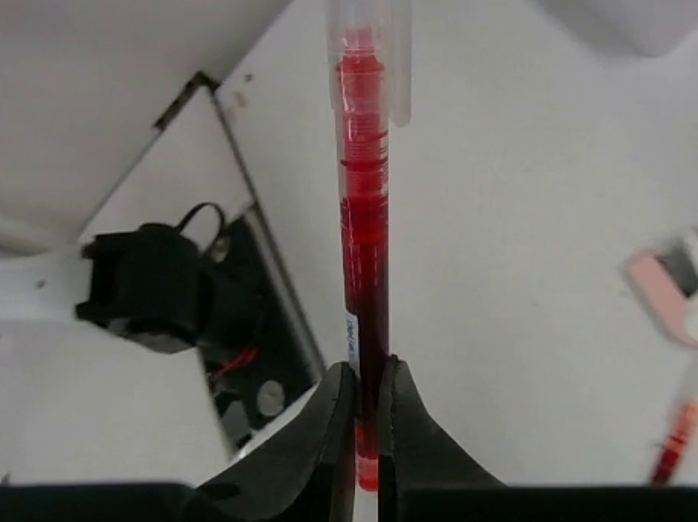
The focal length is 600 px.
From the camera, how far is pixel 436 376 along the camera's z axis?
16.27 inches

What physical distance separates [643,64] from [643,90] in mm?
18

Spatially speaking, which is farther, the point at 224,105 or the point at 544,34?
the point at 224,105

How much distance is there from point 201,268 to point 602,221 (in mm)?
293

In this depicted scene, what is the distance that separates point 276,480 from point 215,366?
51.2cm

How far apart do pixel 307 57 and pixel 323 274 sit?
0.228m

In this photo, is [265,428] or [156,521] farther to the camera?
[265,428]

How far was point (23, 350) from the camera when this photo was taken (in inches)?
32.95

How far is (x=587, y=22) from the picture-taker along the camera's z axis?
409 millimetres

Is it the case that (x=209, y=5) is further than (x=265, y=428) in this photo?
Yes

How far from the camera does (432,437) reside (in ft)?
0.305

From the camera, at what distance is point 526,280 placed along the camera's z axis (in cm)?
38.8

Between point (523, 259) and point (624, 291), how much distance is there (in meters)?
0.070

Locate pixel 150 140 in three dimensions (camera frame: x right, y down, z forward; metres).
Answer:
(-0.242, -0.146, 0.766)

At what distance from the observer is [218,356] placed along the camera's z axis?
1.797 feet

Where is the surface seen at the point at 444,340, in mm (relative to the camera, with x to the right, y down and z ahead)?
(67, 56, 417)

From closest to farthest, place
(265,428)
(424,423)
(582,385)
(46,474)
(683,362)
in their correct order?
(424,423) → (683,362) → (582,385) → (265,428) → (46,474)

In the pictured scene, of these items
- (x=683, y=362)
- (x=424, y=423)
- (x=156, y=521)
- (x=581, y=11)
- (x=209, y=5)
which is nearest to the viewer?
(x=156, y=521)

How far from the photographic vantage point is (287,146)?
1.915ft

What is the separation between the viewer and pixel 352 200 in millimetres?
121

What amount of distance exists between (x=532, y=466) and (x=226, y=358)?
295 millimetres

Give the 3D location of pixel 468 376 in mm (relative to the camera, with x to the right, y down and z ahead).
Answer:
(80, 78, 397)

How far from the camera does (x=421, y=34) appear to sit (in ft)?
1.665
